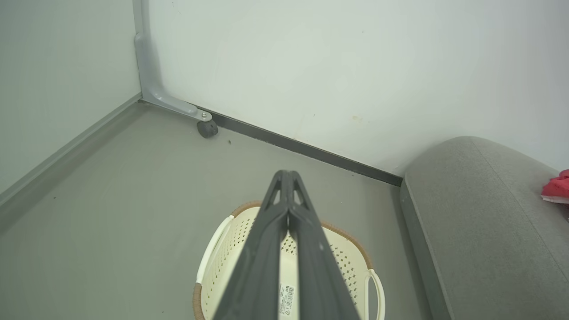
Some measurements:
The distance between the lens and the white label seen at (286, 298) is 450 mm.
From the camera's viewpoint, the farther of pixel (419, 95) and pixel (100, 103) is pixel (419, 95).
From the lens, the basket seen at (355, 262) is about 445 mm away.
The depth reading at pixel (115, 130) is 579 mm.
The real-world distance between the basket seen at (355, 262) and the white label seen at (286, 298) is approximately 164 mm.
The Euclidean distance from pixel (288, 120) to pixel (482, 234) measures 562 mm.
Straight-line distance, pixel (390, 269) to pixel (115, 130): 861 mm.
